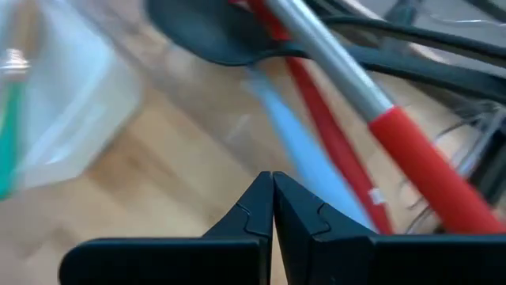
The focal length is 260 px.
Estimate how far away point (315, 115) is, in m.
0.17
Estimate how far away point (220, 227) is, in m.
0.06
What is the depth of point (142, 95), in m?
0.25
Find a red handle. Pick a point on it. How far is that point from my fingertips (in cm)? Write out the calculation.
Where the fingertips would meet: at (277, 183), depth ≈ 10.9 cm
Red handle: at (459, 206), depth ≈ 11.7 cm
Ahead = object depth - fingertip depth = 11.7 - 10.9 = 0.8 cm
Right of the fingertips ≈ 8.5 cm
Down from the fingertips ≈ 1.2 cm
Total distance = √(ahead² + right² + down²) = √(0.8² + 8.5² + 1.2²) = 8.6 cm
